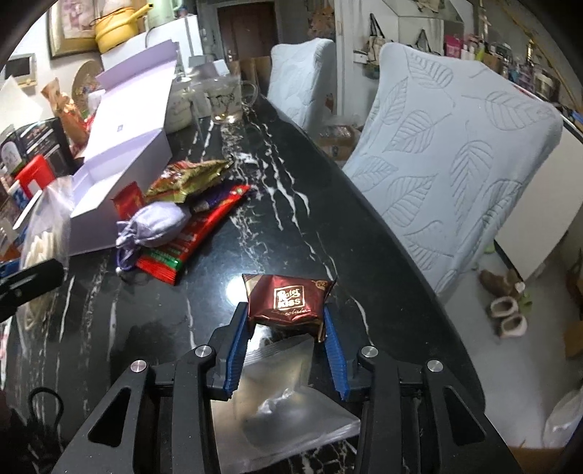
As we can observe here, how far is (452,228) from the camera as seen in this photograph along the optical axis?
1.014ft

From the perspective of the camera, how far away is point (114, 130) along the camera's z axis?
30.4 centimetres

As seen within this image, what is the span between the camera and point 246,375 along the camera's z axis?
124 mm

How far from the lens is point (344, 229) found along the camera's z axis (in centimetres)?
19.9

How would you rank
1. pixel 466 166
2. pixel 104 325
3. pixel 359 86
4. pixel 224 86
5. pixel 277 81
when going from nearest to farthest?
pixel 104 325, pixel 466 166, pixel 224 86, pixel 277 81, pixel 359 86

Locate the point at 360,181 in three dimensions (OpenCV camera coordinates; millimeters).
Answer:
(176, -160, 497)

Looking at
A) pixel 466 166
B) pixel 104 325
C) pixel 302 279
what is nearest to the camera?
pixel 302 279

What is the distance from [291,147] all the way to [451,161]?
28.4 cm

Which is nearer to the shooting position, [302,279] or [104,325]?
[302,279]

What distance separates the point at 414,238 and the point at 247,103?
56.7cm

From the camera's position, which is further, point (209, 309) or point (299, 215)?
point (299, 215)

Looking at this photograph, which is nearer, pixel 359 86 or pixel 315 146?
pixel 315 146

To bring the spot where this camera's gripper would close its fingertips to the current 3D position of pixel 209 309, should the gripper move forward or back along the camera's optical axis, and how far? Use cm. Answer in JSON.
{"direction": "forward", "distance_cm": 2.7}

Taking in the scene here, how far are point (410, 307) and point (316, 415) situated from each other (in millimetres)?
100

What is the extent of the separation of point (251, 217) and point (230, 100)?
1.119ft

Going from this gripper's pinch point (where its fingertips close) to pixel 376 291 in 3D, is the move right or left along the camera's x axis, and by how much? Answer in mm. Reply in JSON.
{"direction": "right", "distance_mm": 65}

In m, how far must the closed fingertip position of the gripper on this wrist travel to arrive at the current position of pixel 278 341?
0.027

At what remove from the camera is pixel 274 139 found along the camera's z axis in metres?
0.340

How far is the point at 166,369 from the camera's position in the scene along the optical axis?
6.8 centimetres

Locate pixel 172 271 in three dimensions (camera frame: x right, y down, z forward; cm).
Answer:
(-9.7, 1.9, 17.2)

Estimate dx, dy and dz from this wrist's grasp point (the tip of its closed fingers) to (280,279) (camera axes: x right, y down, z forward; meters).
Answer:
(-0.005, -0.019, -0.004)

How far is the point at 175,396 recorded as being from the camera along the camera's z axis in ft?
0.173

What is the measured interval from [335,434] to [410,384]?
6.9cm

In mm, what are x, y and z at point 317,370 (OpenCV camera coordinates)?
(19, 75, 124)

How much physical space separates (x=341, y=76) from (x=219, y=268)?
2.042 meters

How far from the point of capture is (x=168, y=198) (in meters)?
0.192

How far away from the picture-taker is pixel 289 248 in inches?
7.43
